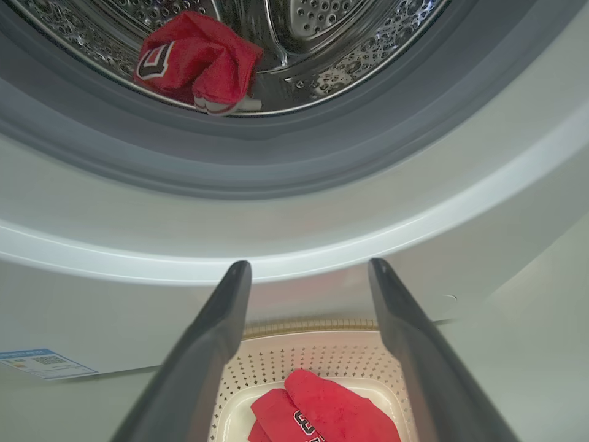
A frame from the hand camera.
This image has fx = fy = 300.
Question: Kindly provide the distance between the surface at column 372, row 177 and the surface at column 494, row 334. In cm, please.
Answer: about 37.8 cm

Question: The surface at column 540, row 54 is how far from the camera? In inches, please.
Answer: about 5.6 in

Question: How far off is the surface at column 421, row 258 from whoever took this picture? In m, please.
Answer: about 0.250 m

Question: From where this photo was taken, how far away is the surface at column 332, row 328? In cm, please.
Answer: about 29.5 cm

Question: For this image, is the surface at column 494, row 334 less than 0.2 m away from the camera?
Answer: no

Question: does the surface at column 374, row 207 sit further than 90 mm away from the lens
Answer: yes

